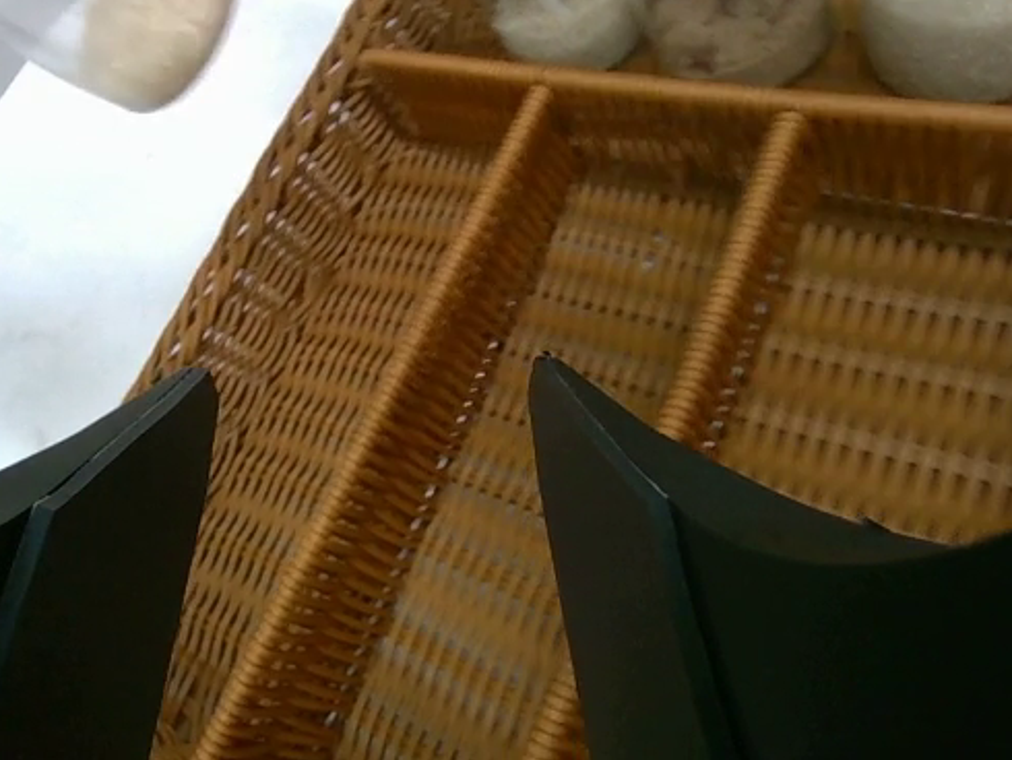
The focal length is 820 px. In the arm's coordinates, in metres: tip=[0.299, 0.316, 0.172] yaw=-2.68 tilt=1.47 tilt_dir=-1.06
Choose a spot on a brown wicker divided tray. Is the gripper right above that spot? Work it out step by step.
Brown wicker divided tray: at (804, 277)
Where the gripper would land: (592, 558)
Gap right in the picture ≈ 0.083 m
Gap up in the picture ≈ 0.077 m
Picture right, in the arm's axes = (cos(yaw), sin(yaw)) = (cos(-2.68), sin(-2.68)) = (-0.895, -0.445)
Picture up, in the arm's axes = (-sin(yaw), cos(yaw)) = (0.445, -0.895)
Move = gap right × picture right + gap up × picture up = 0.083 × (-0.895, -0.445) + 0.077 × (0.445, -0.895) = (-0.040, -0.106) m
New position = tip + move = (0.299, 0.316) + (-0.040, -0.106) = (0.259, 0.210) m
Length of the move = √((-0.040)² + (-0.106)²) = 0.113 m
Lined up (within 0.02 m)? 0.113 ≥ 0.02, so no
